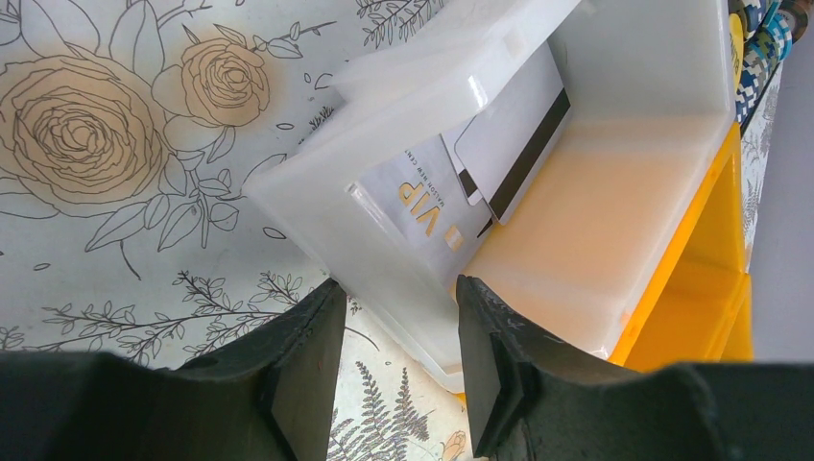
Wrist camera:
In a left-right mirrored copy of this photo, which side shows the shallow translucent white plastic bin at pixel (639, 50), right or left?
left
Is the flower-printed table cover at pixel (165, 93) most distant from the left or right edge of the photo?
right
